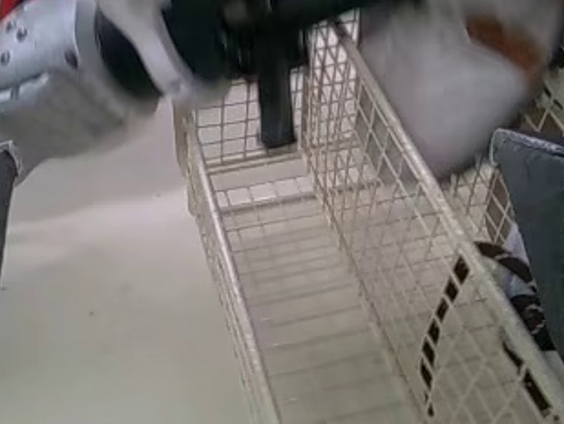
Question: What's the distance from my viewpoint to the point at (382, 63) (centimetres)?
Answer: Looks like 25.7 centimetres.

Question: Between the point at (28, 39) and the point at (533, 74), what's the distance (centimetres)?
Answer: Estimated: 18.4 centimetres.

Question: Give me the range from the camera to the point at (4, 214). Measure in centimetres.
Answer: It's 9.8 centimetres away.

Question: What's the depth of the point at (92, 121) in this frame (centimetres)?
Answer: It's roughly 28.2 centimetres from the lens.

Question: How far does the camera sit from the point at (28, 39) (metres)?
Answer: About 0.265 metres.

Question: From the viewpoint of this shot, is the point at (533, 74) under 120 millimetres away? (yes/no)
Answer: no

